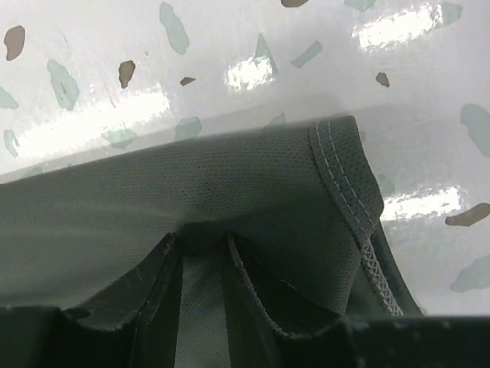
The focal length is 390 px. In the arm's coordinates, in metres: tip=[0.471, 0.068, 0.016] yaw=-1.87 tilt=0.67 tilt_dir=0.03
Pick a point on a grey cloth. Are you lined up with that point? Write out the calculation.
Grey cloth: pixel (48, 238)
Going straight down, the gripper lands at: (200, 242)
Gap right in the image ≈ -0.067 m
Gap up in the image ≈ -0.004 m
Image right, in the arm's axes = (cos(yaw), sin(yaw)) = (cos(-1.87), sin(-1.87)) = (-0.295, -0.956)
Image up, in the arm's axes = (-sin(yaw), cos(yaw)) = (0.956, -0.295)
Move = gap right * image right + gap up * image up = -0.067 * (-0.295, -0.956) + (-0.004) * (0.956, -0.295) = (0.016, 0.065) m
Target = tip + move = (0.471, 0.068) + (0.016, 0.065) = (0.487, 0.133) m
Length of the move = sqrt(0.016^2 + 0.065^2) = 0.067 m
Lined up (within 0.02 m)? 0.067 >= 0.02, so no
